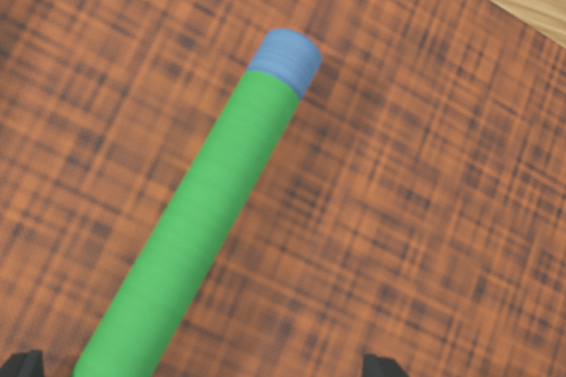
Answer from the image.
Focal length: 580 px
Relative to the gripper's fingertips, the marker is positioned 0.2 cm left, 2.5 cm up and 1.0 cm forward.
